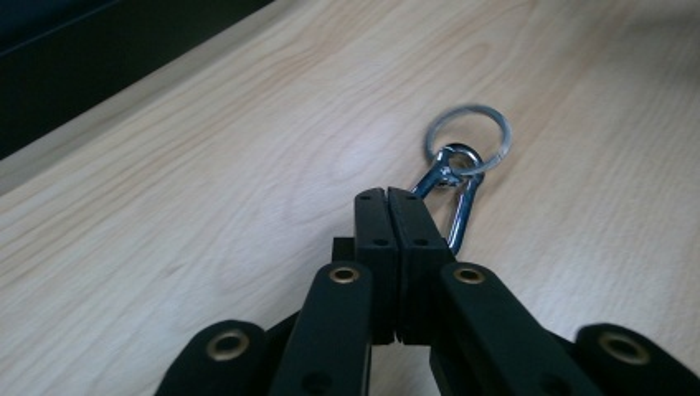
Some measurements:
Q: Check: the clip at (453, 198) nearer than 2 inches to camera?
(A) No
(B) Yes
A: (A)
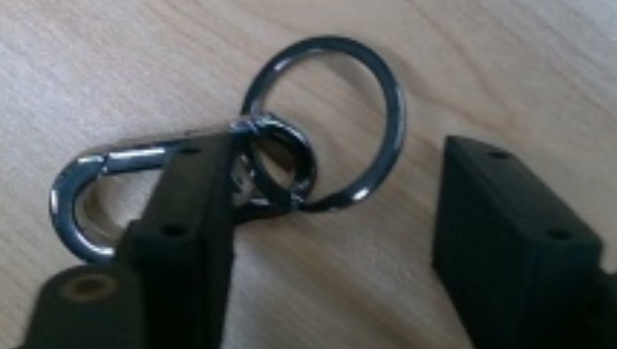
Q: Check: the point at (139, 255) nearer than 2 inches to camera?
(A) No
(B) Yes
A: (A)
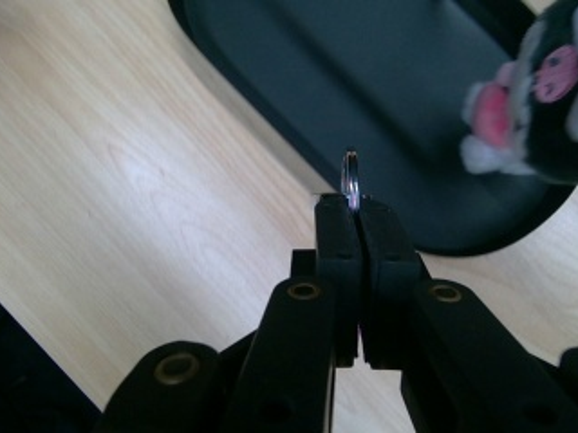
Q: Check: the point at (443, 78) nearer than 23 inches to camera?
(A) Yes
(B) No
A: (A)
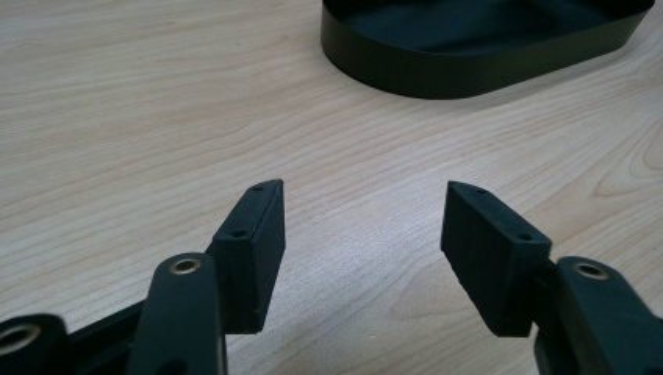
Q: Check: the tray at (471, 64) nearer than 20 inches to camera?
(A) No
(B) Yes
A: (B)
